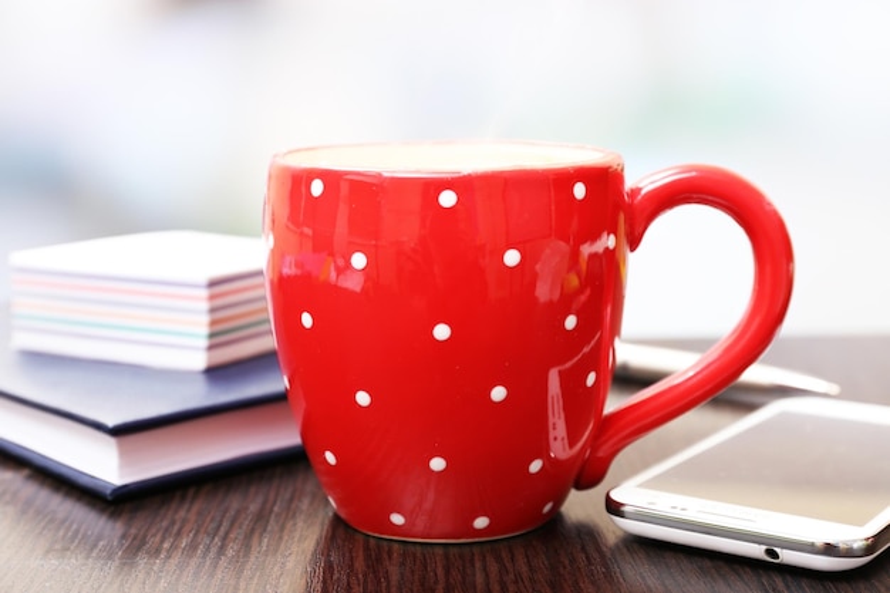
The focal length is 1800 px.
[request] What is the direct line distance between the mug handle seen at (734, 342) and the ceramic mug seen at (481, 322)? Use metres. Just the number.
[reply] 0.074
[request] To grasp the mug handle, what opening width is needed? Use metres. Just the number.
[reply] 0.043
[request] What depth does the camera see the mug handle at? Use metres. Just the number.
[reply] 0.461
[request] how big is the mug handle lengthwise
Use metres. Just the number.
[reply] 0.087
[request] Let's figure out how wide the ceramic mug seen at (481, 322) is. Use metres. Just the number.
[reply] 0.096
